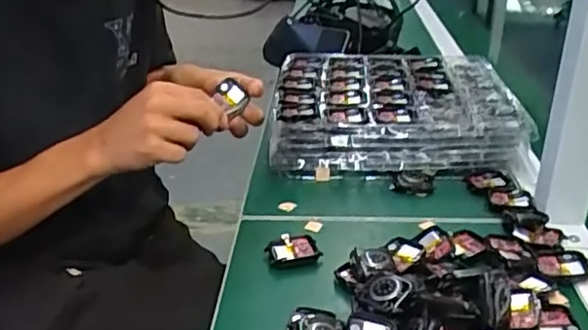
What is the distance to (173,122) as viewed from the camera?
24.68 inches

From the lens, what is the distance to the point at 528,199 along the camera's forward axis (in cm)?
63.5

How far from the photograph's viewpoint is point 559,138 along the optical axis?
572mm

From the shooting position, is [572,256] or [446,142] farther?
[446,142]

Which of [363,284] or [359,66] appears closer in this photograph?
[363,284]

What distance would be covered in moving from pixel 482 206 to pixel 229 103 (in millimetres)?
293

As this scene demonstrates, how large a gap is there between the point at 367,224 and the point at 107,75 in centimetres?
44.4

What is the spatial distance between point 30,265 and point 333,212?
0.371 metres

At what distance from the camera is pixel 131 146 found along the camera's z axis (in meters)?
0.621

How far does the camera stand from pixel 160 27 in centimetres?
92.6

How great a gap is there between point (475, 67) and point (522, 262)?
40.7 centimetres

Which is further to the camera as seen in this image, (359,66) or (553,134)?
(359,66)

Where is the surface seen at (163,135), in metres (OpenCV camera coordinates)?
(-0.134, -0.030, 0.632)

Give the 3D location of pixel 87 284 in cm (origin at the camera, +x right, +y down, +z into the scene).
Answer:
(-24.3, 14.1, 72.0)

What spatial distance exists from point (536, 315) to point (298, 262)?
0.203 m

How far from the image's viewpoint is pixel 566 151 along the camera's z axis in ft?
1.891

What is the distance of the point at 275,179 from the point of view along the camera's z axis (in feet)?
2.353

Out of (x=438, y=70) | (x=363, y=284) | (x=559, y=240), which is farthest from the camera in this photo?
(x=438, y=70)

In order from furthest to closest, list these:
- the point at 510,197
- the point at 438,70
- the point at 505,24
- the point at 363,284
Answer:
1. the point at 505,24
2. the point at 438,70
3. the point at 510,197
4. the point at 363,284

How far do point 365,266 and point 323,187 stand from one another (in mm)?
197

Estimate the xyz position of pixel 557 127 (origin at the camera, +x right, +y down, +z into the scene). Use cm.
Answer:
(24.3, -3.5, 57.0)

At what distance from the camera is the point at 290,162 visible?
0.707 m

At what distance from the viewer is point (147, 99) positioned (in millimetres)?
603
